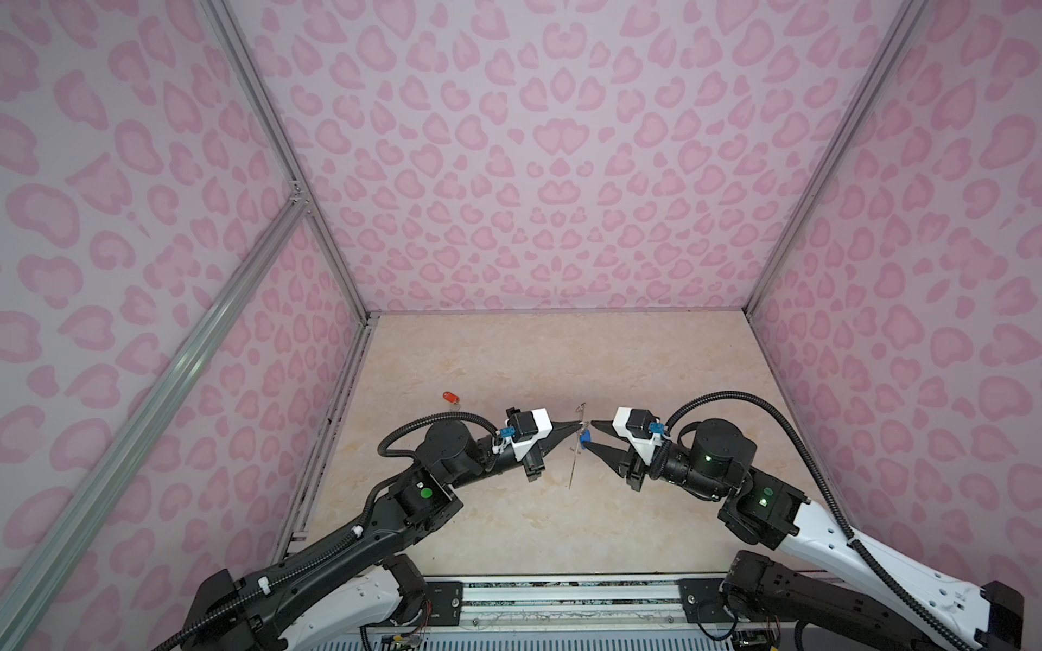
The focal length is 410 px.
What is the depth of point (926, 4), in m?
0.678
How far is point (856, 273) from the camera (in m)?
0.876
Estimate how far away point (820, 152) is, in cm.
90.0
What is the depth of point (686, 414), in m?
0.518
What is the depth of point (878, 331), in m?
0.824
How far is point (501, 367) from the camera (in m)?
1.103
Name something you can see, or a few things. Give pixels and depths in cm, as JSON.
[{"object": "diagonal aluminium frame bar", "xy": [295, 206], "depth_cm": 90.0}, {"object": "aluminium base rail", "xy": [634, 604], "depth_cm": 76.2}]
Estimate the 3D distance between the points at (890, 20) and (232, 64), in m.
1.184
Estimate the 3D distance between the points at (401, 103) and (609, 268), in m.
0.638
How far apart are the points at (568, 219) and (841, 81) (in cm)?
60.1
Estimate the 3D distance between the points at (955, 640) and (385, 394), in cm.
104.5
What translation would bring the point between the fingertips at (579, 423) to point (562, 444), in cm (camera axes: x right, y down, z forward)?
-2.5, 3.3, 1.1
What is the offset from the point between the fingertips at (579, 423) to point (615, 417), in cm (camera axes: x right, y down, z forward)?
4.1, -2.0, -6.2
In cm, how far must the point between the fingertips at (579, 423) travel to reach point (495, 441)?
15.6
